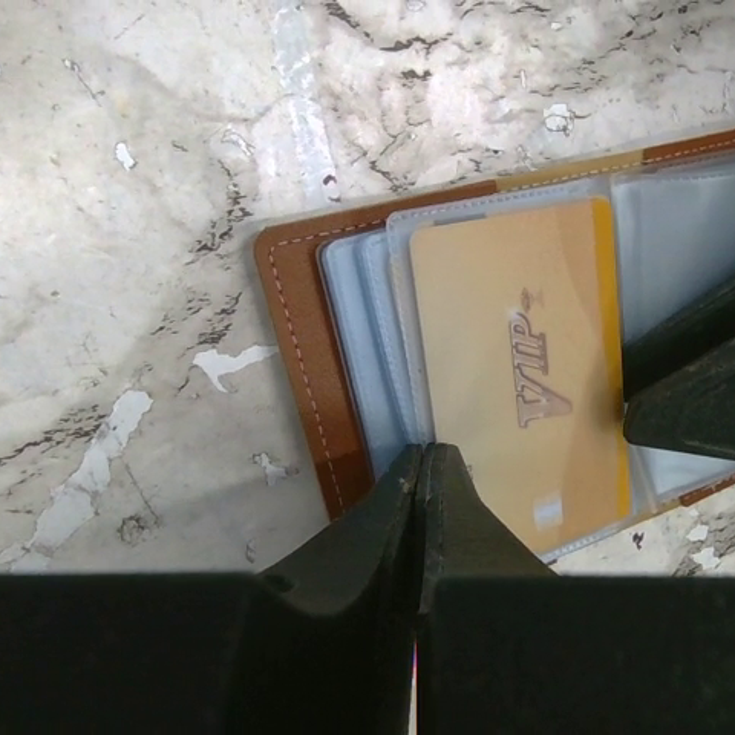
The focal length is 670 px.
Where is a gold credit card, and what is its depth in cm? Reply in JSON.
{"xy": [516, 274], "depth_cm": 15.1}
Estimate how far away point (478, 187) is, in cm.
15.8
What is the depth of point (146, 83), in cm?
12.5
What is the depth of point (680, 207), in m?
0.172
